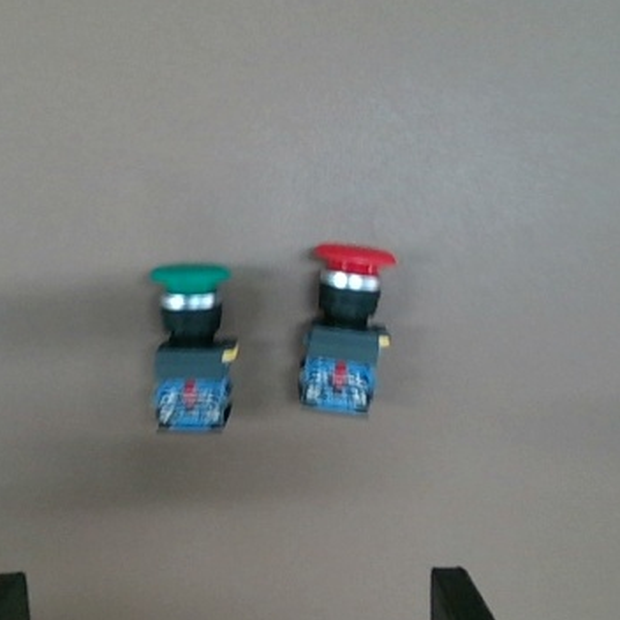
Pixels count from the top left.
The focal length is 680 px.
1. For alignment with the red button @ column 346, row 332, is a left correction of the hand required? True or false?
False
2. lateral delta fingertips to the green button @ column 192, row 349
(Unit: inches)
Left by 1.1 inches
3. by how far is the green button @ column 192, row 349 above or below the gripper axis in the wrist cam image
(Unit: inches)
Up by 1.3 inches
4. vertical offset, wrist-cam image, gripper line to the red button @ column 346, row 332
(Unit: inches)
Up by 1.7 inches
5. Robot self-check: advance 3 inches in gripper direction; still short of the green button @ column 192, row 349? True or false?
True
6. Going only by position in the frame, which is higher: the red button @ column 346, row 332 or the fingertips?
The red button @ column 346, row 332
